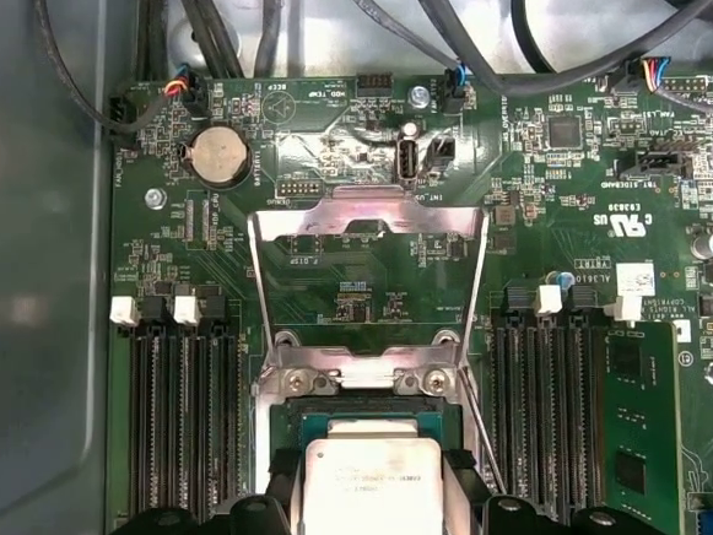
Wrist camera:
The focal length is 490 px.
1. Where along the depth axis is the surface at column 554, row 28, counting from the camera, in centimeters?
about 19 cm
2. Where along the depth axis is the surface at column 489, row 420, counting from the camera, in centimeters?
about 16 cm
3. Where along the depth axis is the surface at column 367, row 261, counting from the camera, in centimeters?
about 17 cm
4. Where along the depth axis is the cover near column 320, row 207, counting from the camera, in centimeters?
about 17 cm
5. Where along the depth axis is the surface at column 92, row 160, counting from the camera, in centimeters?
about 16 cm
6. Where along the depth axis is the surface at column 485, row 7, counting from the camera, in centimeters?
about 19 cm
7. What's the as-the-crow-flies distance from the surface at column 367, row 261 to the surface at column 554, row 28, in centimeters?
about 12 cm
